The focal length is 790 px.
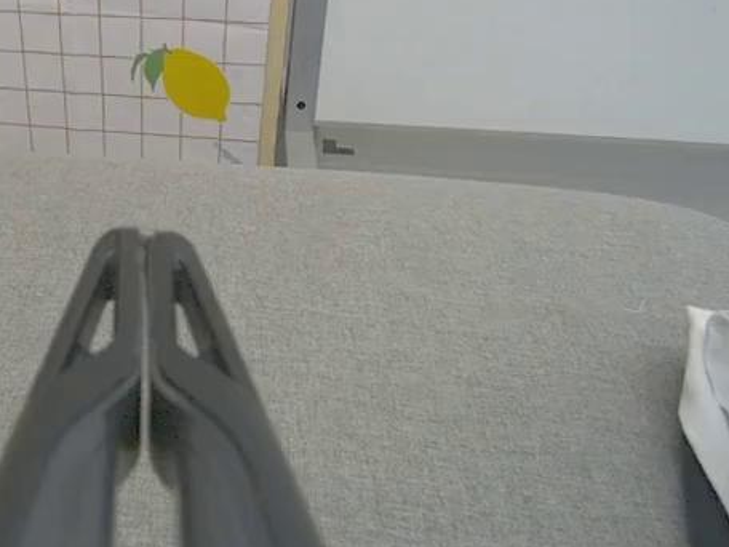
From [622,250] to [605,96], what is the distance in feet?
2.347

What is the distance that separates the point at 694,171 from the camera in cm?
117.9

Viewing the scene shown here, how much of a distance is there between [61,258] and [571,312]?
0.223 meters

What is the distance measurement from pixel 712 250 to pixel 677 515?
0.189 m

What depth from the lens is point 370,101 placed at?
107.2cm

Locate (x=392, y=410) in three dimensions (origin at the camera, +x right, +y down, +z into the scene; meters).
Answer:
(0.008, 0.049, 0.309)

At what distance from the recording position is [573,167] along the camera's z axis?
115.4 centimetres

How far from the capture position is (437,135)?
43.80 inches

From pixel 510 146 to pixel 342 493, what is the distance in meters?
0.912

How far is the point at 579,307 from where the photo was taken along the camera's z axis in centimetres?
39.0

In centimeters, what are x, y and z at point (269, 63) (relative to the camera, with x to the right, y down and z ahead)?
(-9.8, -22.9, 85.6)

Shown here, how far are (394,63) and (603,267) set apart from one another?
68.0 cm

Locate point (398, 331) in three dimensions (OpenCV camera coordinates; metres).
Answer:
(0.012, 0.023, 0.346)

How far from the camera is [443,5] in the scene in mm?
1004

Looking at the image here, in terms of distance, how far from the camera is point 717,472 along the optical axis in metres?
0.306

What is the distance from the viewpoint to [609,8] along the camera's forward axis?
103.2 centimetres

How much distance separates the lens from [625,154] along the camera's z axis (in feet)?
3.791

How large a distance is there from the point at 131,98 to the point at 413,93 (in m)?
0.383
